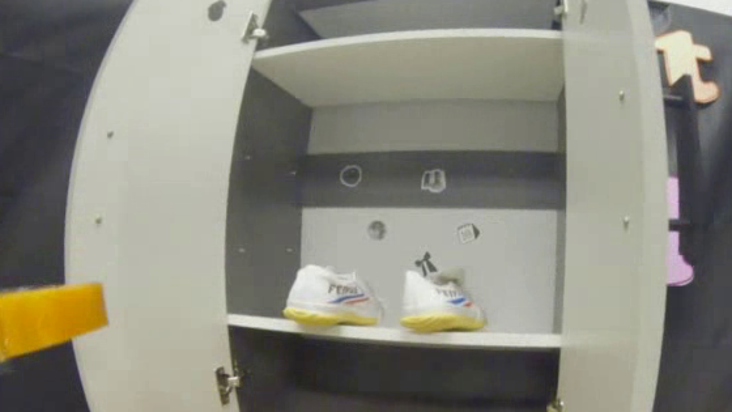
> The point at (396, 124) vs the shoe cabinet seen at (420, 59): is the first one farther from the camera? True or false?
True
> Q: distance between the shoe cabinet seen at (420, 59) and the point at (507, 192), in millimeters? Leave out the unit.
312
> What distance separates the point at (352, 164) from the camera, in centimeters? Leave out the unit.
83.5
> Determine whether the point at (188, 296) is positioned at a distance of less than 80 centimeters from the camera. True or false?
True
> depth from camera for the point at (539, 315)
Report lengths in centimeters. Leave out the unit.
66.6
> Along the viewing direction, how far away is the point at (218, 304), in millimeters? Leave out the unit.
547
